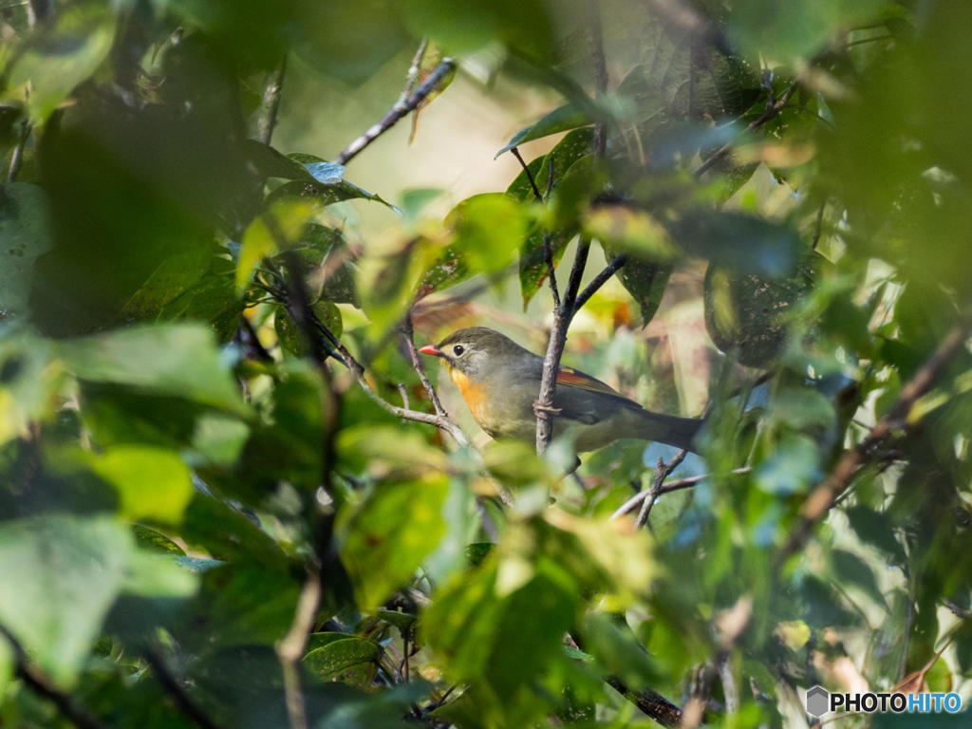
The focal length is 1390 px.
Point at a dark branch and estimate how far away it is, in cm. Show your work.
Pixel: (545, 233)
Opposite edges: (514, 147), (559, 307)
Apparent span = sqrt((559 - 514)^2 + (307 - 147)^2) = 166 px
Real span ≈ 8.6 cm
Distance = focal length * real span / apparent span = 1390 * 8.6 / 166 = 72.0 cm
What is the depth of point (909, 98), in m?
0.495
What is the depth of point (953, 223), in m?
0.513
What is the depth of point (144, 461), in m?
0.497
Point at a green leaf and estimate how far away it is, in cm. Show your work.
Pixel: (157, 363)
Opposite edges: (57, 345), (233, 380)
Apparent span = sqrt((233 - 57)^2 + (380 - 345)^2) = 179 px
Real span ≈ 6.3 cm
Distance = focal length * real span / apparent span = 1390 * 6.3 / 179 = 48.9 cm
